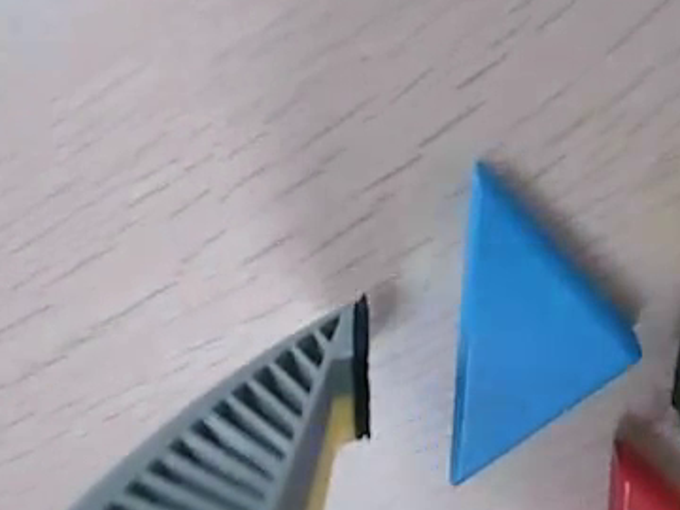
Prompt: Not the pixel distance, the real one: how far is pixel (252,339) from the small light blue triangle at (516,299)?
Options: 3.7 cm | 6.5 cm
Response: 3.7 cm

Prompt: So how far away from us is pixel (250,495) in this picture?
Options: 2.0 cm | 4.2 cm | 9.0 cm
Response: 9.0 cm

Prompt: Give me the depth of the small light blue triangle at (516,299).
Options: 85.8 cm | 11.0 cm | 21.8 cm | 43.2 cm
Response: 11.0 cm

Prompt: Measure the straight-line distance from pixel (93,335) to pixel (72,255).
Response: 1.2 cm

Prompt: Estimate depth: pixel (252,339).
Options: 12.0 cm | 6.5 cm | 3.5 cm | 1.9 cm
Response: 12.0 cm

